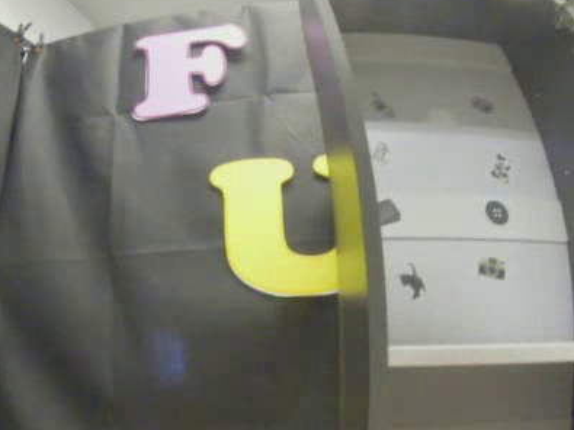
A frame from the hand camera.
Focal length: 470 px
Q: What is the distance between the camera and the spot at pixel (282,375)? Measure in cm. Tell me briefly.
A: I'd estimate 77.6cm.
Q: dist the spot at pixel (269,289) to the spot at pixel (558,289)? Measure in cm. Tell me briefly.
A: 50.4cm
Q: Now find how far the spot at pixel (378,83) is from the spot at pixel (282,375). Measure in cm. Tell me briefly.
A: It comes to 61.5cm.
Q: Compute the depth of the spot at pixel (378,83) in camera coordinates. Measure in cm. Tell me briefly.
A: That's 79.3cm.
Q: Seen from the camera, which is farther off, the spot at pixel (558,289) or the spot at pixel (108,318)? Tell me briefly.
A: I think the spot at pixel (108,318).
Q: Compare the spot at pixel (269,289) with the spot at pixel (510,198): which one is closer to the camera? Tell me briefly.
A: The spot at pixel (510,198) sits closer.
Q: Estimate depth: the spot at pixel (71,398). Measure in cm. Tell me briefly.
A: The depth is 76.2cm.
